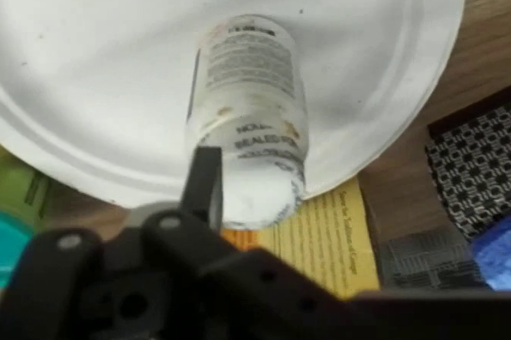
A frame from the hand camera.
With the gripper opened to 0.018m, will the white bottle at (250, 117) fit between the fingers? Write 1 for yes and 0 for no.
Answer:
0
